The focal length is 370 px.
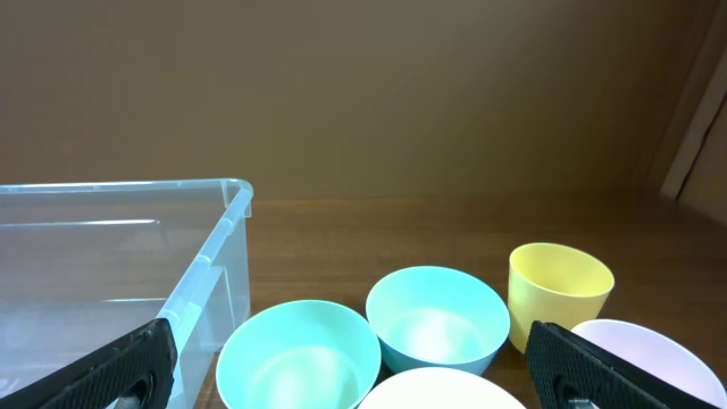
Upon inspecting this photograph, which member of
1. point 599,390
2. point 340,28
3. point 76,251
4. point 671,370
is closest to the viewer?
point 599,390

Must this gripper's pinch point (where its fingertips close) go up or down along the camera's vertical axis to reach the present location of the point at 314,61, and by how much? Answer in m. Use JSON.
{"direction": "up", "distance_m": 0.244}

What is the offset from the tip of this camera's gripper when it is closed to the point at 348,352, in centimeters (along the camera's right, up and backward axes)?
(-1.0, -9.3, -21.9)

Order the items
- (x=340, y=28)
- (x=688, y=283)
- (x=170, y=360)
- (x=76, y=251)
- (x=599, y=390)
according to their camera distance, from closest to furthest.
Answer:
(x=599, y=390)
(x=170, y=360)
(x=76, y=251)
(x=688, y=283)
(x=340, y=28)

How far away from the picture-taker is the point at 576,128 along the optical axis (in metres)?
0.613

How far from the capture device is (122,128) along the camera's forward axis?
572mm

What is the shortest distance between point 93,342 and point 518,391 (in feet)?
1.247

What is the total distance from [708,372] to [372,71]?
48.9cm

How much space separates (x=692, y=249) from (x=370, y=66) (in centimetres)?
50.4

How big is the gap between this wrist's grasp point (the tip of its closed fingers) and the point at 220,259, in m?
0.193

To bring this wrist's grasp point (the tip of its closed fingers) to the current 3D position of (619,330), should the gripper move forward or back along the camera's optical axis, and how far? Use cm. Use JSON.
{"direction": "forward", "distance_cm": 14.9}

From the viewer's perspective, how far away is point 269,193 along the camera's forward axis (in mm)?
632

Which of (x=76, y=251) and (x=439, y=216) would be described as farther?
(x=439, y=216)

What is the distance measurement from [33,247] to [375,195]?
45.4 cm

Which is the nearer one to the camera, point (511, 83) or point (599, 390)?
point (599, 390)

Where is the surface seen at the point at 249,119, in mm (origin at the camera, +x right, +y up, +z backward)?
(-173, 130, -576)

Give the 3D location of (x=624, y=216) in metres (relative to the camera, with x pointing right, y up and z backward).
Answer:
(0.410, -0.021, -0.567)

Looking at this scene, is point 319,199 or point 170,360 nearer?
point 170,360

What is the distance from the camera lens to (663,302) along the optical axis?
15.22 inches

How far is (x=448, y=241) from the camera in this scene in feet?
1.653

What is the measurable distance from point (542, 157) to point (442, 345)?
1.424 ft

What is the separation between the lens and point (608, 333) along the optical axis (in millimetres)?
245

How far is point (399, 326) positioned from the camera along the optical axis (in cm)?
35.5

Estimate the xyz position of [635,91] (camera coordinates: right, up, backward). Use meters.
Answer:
(0.446, 0.181, -0.591)

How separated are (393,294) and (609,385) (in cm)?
29.4

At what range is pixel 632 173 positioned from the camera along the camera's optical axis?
25.75 inches

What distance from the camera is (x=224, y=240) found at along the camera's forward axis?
256 millimetres
